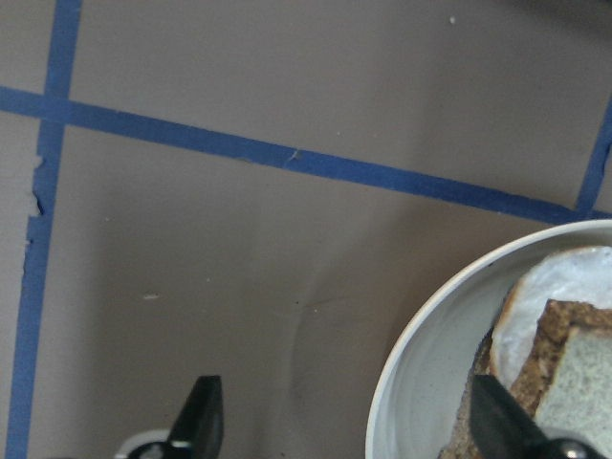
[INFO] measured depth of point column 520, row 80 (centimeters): 19.6
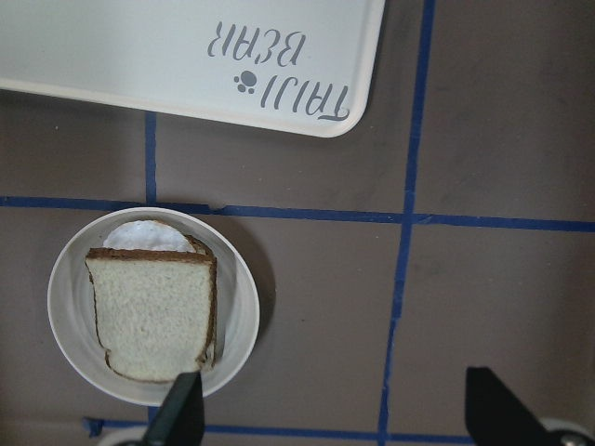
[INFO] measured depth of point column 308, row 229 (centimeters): 41.6
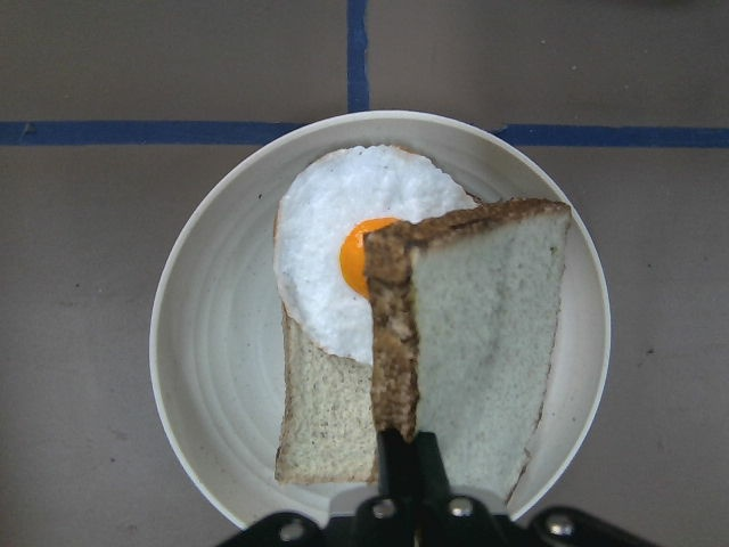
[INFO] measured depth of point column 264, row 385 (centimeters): 23.8
